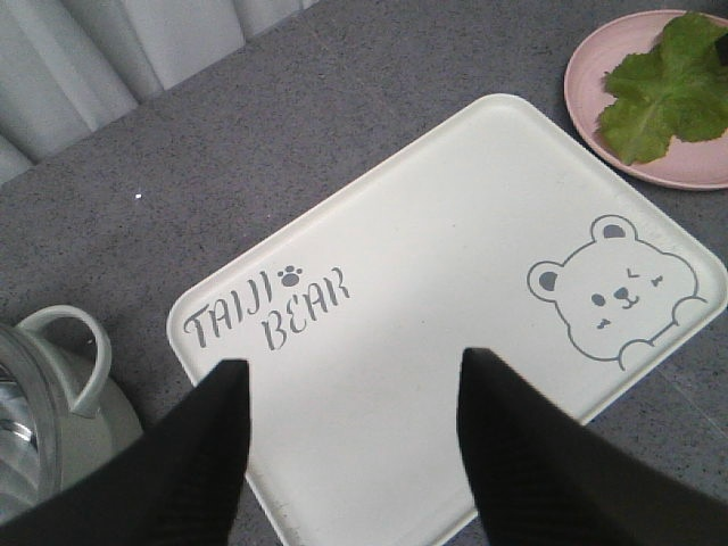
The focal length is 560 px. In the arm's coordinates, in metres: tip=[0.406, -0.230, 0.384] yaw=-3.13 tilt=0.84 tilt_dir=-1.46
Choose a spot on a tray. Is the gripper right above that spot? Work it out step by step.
Tray: pixel (494, 238)
Where the gripper would land: (390, 481)
Gap right in the image ≈ 0.092 m
Gap up in the image ≈ 0.188 m
Image right, in the arm's axes = (cos(yaw), sin(yaw)) = (cos(-3.13), sin(-3.13)) = (-1.000, -0.012)
Image up, in the arm's axes = (-sin(yaw), cos(yaw)) = (0.012, -1.000)
Move = gap right × image right + gap up × image up = 0.092 × (-1.000, -0.012) + 0.188 × (0.012, -1.000) = (-0.090, -0.189) m
Goal = tip + move = (0.406, -0.230) + (-0.090, -0.189) = (0.316, -0.419) m
Distance to move = √((-0.090)² + (-0.189)²) = 0.209 m
Lined up (within 0.02 m)? 0.209 ≥ 0.02, so no
